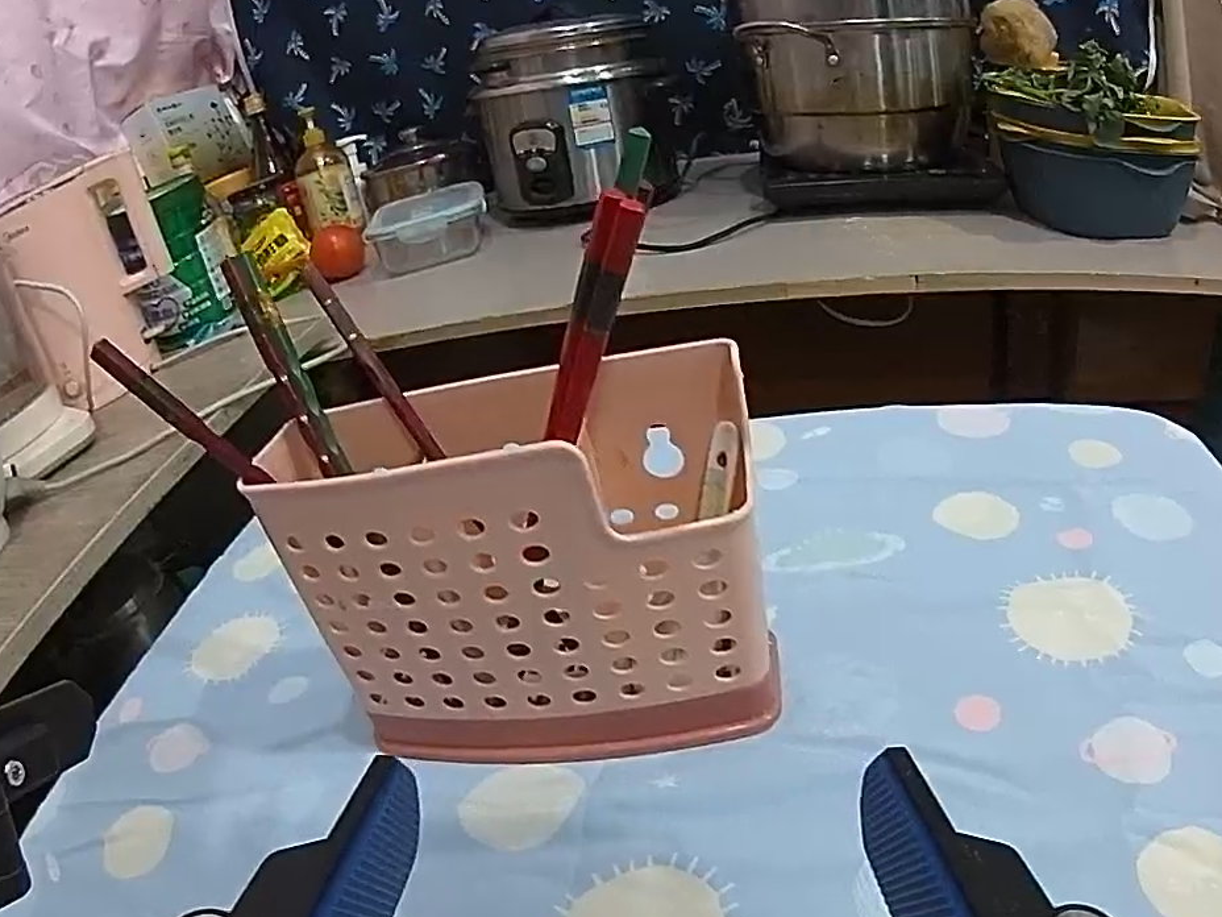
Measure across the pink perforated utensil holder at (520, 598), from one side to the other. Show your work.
True size ≈ 15.8 cm
Edge pixels: (484, 380), (544, 760)
Size in the image = √((544 − 484)² + (760 − 380)²) = 385 px
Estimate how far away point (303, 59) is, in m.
1.081
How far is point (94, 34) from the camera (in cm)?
76.2
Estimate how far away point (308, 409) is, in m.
0.309
